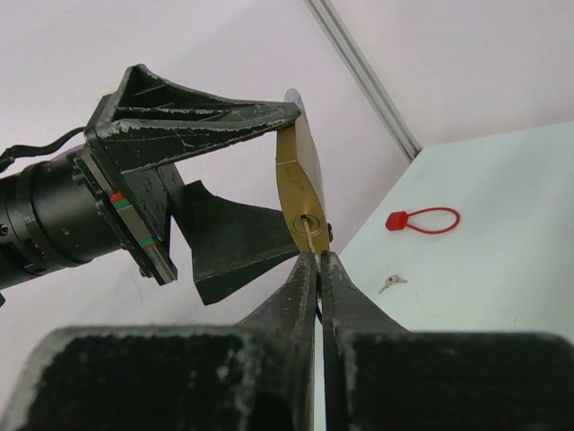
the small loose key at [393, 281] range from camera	574 millimetres
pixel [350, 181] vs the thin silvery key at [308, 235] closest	the thin silvery key at [308, 235]
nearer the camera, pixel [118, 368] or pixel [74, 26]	pixel [118, 368]
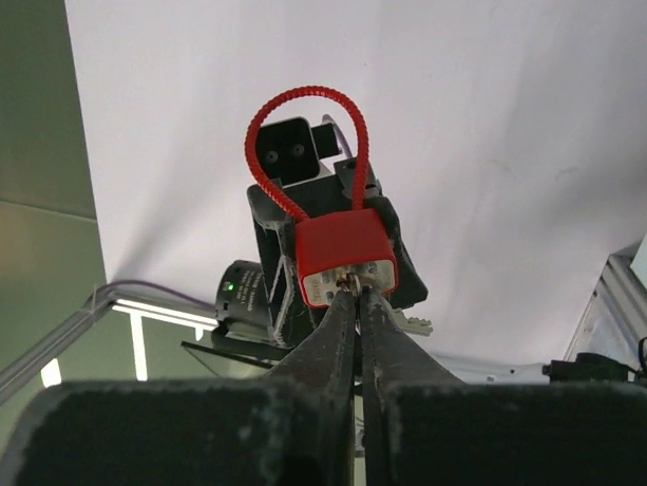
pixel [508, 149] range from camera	674 millimetres
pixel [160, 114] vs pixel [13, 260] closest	pixel [160, 114]
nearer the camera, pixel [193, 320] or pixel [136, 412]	pixel [136, 412]
